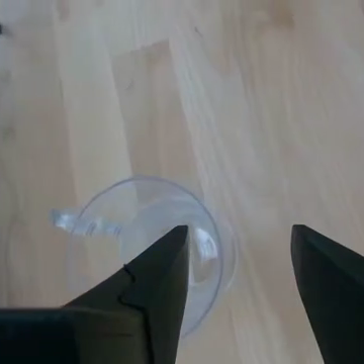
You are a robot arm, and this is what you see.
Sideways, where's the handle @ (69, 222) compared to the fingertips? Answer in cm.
left 11.6

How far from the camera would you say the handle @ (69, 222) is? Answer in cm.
24.2

